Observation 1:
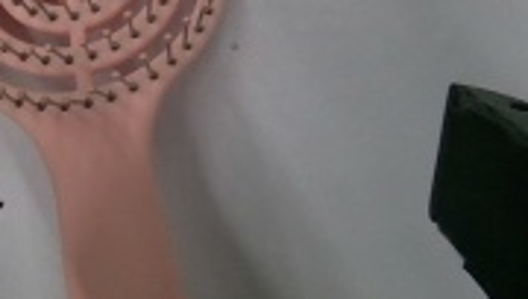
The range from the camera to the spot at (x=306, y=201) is 15.1 cm.
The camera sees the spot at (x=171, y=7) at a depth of 13.4 cm.
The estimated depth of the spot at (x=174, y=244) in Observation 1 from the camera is 14.6 cm.
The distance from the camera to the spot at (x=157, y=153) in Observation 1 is 14.7 cm.
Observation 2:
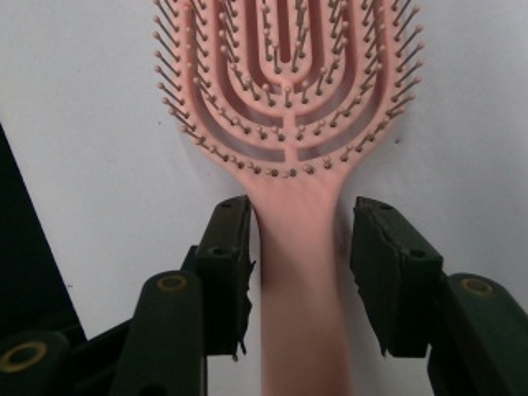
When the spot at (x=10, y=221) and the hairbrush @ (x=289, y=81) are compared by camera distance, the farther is the spot at (x=10, y=221).
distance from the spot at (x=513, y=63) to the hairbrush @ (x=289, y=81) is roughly 7.8 cm
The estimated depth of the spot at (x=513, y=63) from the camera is 11.1 cm.
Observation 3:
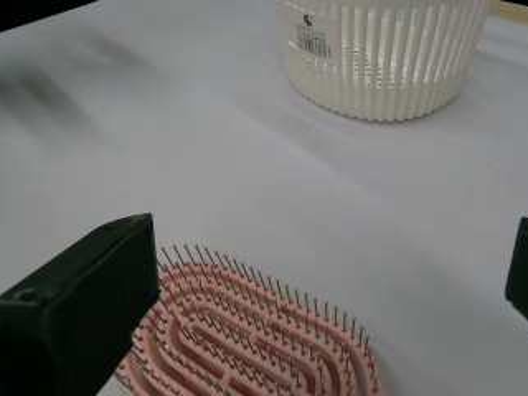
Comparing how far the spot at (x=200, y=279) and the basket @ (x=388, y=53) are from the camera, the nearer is the spot at (x=200, y=279).
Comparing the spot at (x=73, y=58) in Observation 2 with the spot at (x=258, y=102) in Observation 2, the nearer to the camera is the spot at (x=258, y=102) in Observation 2.
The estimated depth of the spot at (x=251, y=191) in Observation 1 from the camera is 15.0 cm.
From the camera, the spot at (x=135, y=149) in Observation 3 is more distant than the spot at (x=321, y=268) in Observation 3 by 9.4 cm.
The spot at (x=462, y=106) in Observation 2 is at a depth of 11.3 cm.
